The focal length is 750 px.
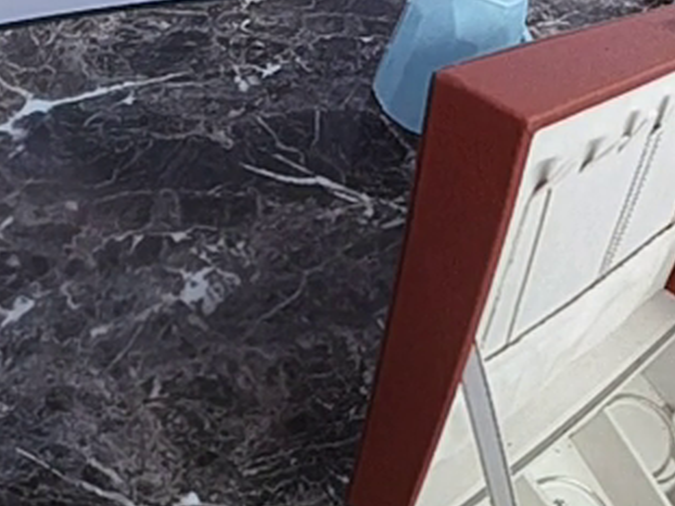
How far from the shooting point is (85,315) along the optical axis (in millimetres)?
342

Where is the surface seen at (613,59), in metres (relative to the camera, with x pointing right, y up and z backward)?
(0.074, 0.051, -0.186)

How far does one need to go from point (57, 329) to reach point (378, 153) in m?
0.234

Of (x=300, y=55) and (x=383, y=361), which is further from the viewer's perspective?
(x=300, y=55)

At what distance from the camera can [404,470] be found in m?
0.230

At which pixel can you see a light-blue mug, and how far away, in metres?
(450,22), 0.440 metres

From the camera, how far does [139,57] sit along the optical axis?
0.473 meters

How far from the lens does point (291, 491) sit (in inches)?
12.53

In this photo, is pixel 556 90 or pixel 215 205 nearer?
pixel 556 90

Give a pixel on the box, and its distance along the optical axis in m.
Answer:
[485, 255], 0.175 m

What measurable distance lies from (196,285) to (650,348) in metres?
0.232

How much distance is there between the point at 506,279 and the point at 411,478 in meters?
0.069

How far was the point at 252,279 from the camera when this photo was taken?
15.15 inches

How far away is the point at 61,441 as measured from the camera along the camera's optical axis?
30.0 centimetres

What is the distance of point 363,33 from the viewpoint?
1.835ft

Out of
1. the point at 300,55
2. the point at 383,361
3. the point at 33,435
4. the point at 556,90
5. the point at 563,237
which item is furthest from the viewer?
the point at 300,55

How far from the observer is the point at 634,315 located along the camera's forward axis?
1.176 ft

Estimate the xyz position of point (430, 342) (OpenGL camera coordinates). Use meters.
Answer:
(0.025, -0.024, -0.200)

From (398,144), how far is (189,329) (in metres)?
0.203
